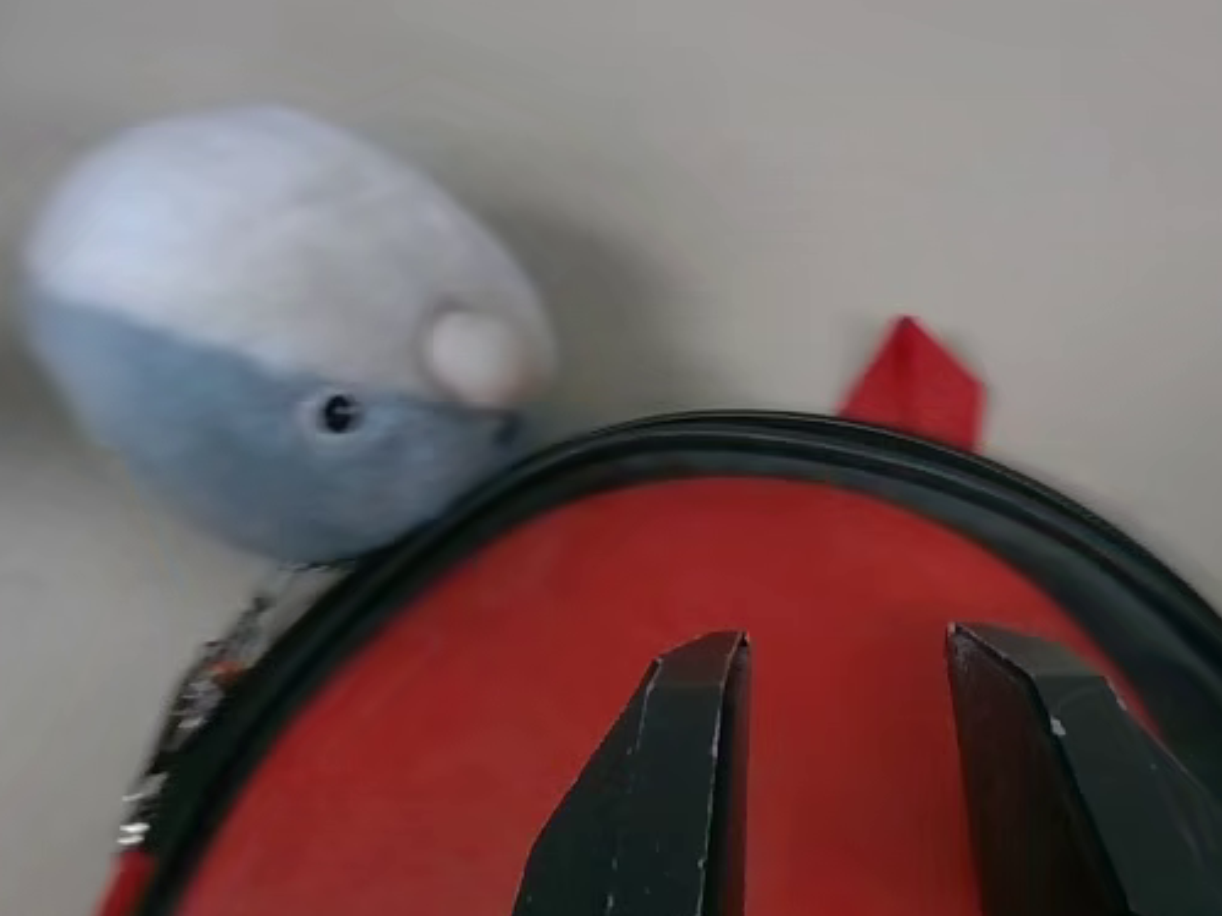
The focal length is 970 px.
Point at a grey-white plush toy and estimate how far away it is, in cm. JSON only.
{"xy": [285, 326], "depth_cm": 14.0}
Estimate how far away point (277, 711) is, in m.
0.15
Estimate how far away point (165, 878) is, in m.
0.14
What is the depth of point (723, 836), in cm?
6.5
